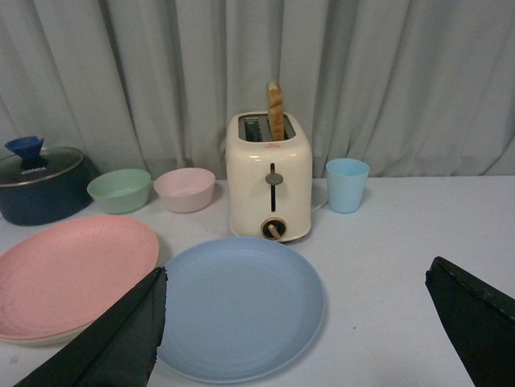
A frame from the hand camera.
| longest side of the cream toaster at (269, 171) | 188 mm |
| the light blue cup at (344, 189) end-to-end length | 105 mm |
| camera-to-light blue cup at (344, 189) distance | 567 mm |
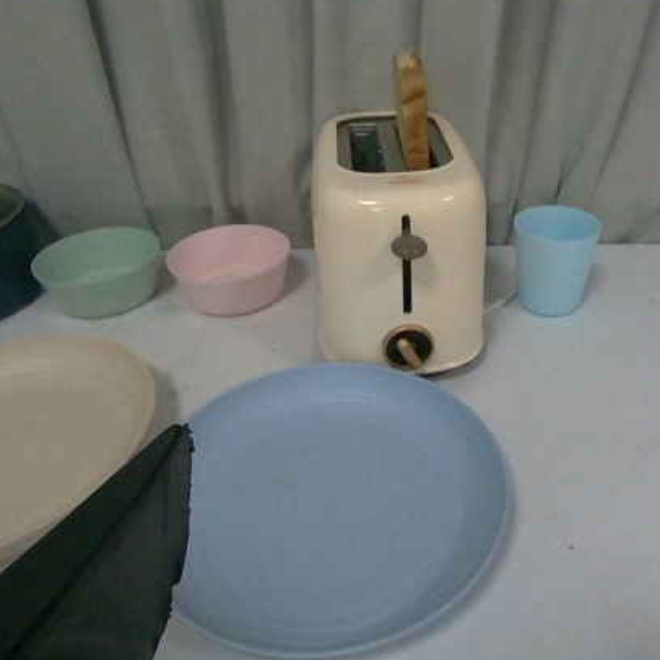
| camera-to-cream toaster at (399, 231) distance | 447 mm |
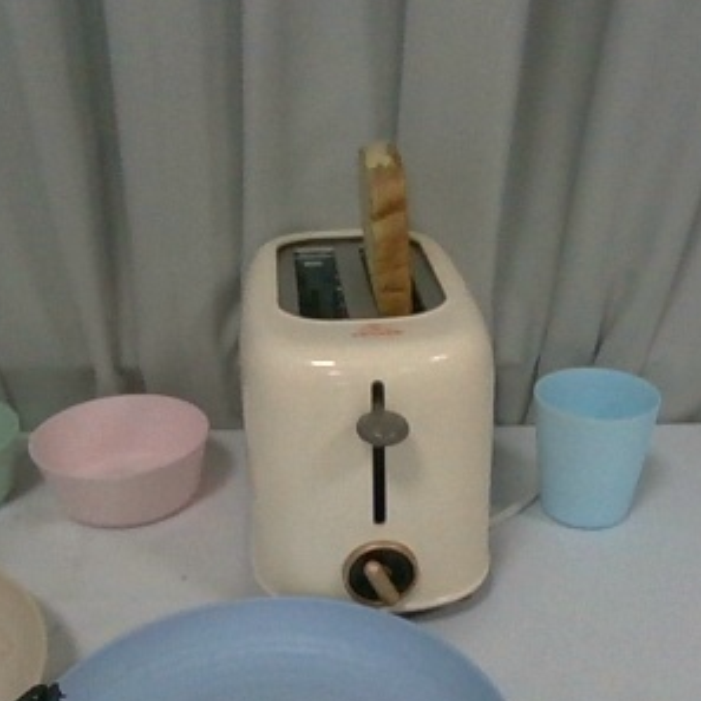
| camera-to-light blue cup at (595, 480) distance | 575 mm |
